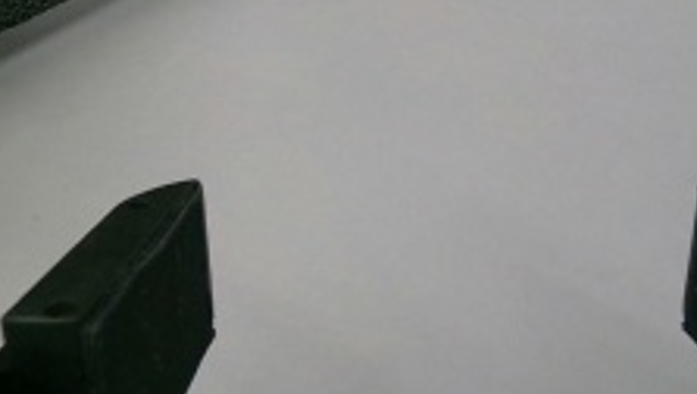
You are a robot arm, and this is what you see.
Query: Could you tell me how far apart point x=523, y=101 and point x=476, y=223 really are?
(A) 8.7 cm (B) 4.0 cm (C) 5.9 cm
Result: (C)
Query: I need to know: is point x=414, y=161 over 9.3 cm from the camera?
(A) No (B) Yes
Result: (B)
Query: Would point x=89, y=117 be more than 47 cm from the camera in this shot?
(A) No (B) Yes
Result: (A)
Query: Hey, which is nearer the camera, point x=370, y=289 or point x=523, y=101?
(A) point x=370, y=289 (B) point x=523, y=101
Result: (A)
